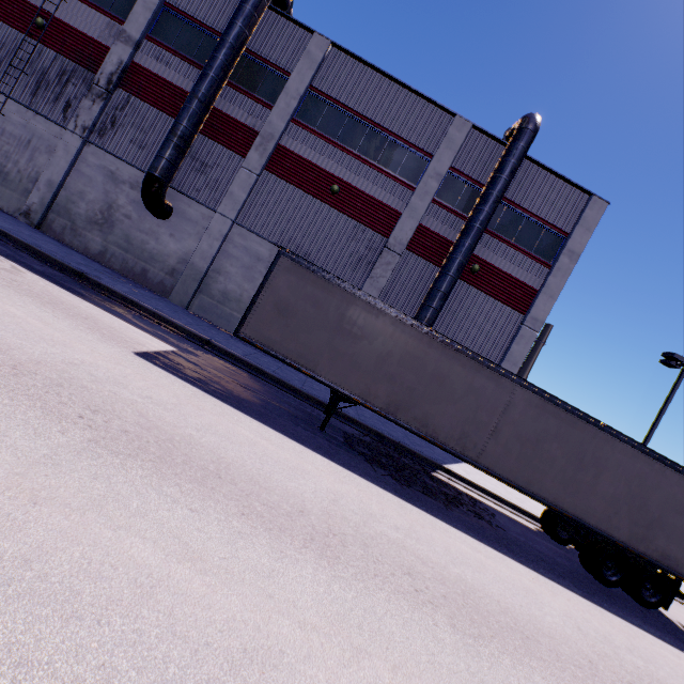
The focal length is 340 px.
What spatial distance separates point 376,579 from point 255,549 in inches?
67.5

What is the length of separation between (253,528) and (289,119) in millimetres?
18252

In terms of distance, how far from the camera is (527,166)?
17.4m

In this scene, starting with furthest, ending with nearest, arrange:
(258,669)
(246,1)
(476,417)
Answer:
(246,1) → (476,417) → (258,669)

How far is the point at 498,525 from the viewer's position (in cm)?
994

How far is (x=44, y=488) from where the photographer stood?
312 cm

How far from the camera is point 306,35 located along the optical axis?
55.4 ft

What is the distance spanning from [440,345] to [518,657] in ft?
21.6

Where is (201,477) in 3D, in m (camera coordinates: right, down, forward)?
(-1.87, 1.80, 4.55)

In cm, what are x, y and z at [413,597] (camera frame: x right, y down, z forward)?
(92, 332, 444)

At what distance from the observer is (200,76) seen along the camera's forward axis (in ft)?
49.0

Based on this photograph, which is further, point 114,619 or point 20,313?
point 20,313

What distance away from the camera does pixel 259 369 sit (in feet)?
40.7

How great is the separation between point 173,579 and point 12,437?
2278 millimetres

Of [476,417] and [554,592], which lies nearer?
[554,592]

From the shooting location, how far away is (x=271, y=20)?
16.8 meters

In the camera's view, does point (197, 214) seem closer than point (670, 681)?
No

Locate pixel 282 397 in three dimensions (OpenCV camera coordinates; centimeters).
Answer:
(-193, 180, 1116)

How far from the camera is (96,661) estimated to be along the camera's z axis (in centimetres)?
212

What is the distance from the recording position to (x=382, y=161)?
17.2m

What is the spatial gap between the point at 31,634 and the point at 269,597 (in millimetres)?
1810

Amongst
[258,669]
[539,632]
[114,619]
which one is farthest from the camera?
[539,632]

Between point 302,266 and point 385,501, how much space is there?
631cm
